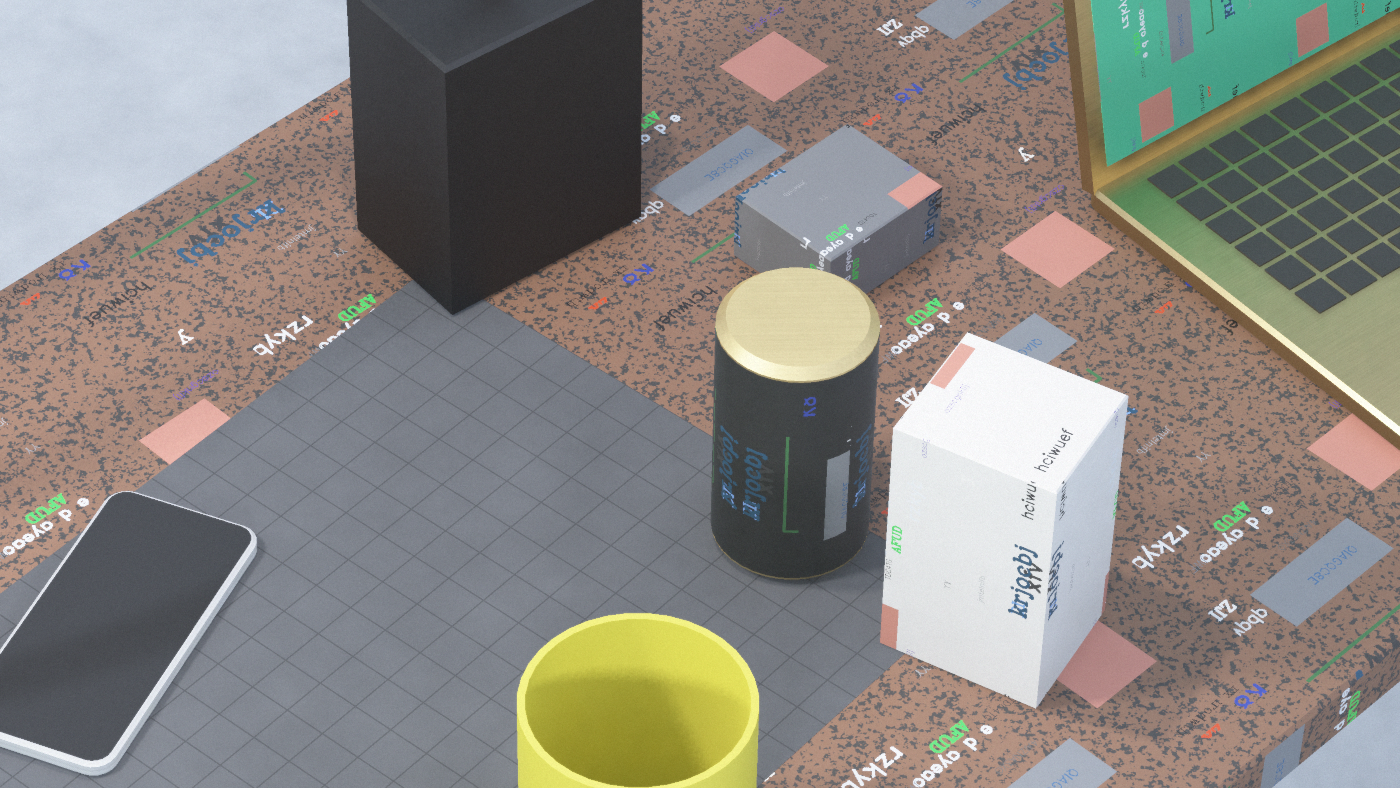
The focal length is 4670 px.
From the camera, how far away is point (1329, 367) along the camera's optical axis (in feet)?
6.594

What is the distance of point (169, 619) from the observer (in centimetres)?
189.8

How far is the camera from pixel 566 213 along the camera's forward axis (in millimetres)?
2051

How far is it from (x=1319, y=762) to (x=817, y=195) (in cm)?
75.5

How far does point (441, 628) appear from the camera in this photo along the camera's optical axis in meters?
1.908

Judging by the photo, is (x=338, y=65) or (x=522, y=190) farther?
(x=338, y=65)

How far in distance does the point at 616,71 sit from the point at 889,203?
0.441 ft

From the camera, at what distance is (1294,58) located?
213.9 cm

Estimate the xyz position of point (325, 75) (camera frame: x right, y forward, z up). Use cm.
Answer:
(-24.8, 309.2, 21.1)

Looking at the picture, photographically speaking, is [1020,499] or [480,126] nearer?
[1020,499]

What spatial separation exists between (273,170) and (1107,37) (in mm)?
380

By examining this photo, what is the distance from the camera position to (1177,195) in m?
2.088

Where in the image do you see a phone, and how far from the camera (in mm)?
[115, 629], 1894 mm

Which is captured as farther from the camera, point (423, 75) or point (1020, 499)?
point (423, 75)

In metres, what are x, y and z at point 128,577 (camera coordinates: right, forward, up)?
(-0.234, 1.915, -0.075)

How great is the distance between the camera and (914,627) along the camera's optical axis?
1.888 meters

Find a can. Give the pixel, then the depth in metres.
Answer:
(793, 422), 1.862 metres

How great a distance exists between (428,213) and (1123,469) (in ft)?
1.044

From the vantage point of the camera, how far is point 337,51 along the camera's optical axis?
3110 mm
